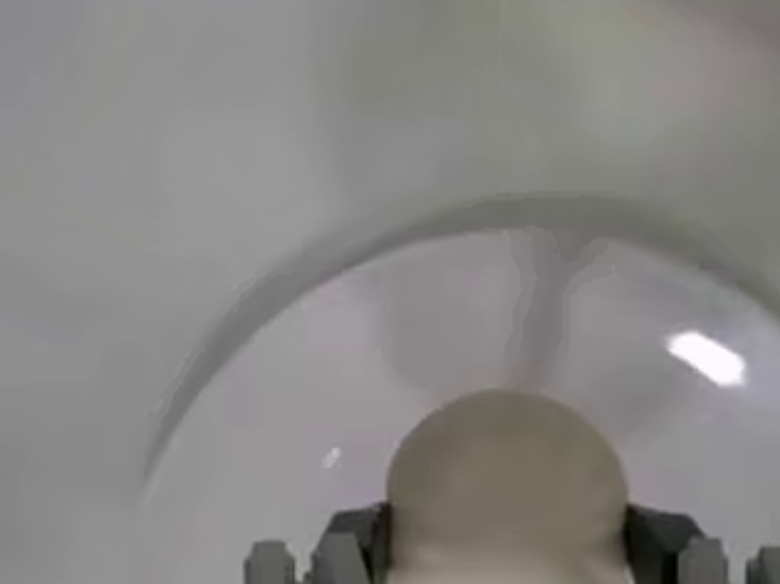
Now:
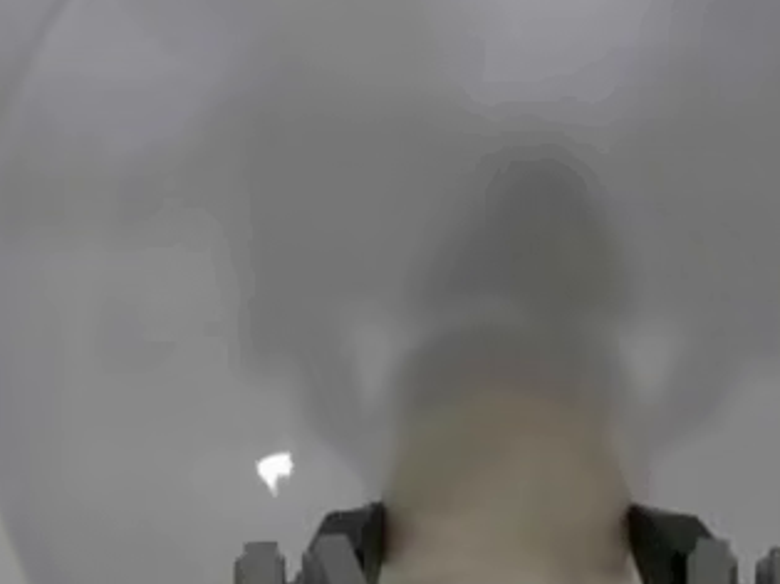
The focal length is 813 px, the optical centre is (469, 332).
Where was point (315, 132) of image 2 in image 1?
[393, 445]
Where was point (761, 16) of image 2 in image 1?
[726, 423]
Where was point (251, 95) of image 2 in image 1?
[354, 413]
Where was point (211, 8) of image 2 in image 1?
[341, 353]
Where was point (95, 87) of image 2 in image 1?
[249, 394]
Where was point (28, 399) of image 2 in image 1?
out of view
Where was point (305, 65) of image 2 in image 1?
[397, 398]
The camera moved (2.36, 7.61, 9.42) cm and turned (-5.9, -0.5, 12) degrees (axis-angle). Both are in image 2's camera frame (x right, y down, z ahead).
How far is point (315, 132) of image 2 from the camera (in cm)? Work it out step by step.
In image 1: (393, 445)
Lens distortion: small
With the camera's turn undone = (393, 445) rotated by (5.9, 0.5, -12) degrees = (417, 374)
Shift in y = 374 - 132 = 242 px
Pixels from centre = 374 - 332 = 42 px
Depth = (focal length * move down - pixels from centre * move ahead) / shift = (813 * 7.61 - 42 * 9.42) / 242 = (6186.93 - 395.64) / 242 = 5791.29 / 242 = 23.9 cm
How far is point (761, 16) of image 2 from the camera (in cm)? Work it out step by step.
In image 1: (726, 423)
Lens distortion: small
With the camera's turn undone = (726, 423) rotated by (5.9, 0.5, -12) degrees = (738, 284)
Shift in y = 284 - 16 = 268 px
Pixels from centre = 284 - 332 = -48 px
Depth = (focal length * move down - pixels from centre * move ahead) / shift = (813 * 7.61 - (-48) * 9.42) / 268 = (6186.93 - (-452.16)) / 268 = 6639.09 / 268 = 24.8 cm
